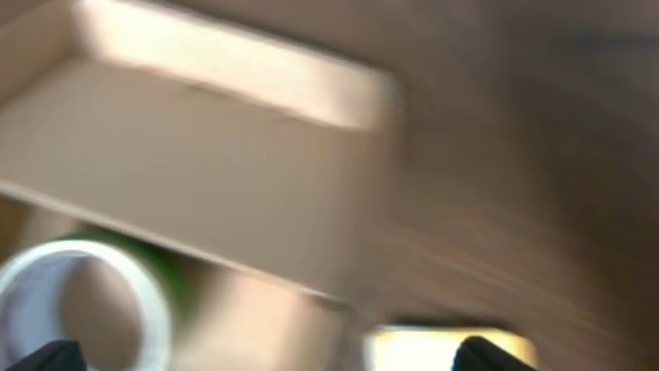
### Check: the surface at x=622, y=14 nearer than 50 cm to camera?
yes

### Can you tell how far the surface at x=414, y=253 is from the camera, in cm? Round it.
33

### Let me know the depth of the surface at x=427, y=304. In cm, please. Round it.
32

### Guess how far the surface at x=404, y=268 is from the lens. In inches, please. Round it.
13

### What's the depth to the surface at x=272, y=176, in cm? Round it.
29

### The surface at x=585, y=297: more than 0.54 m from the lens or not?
no

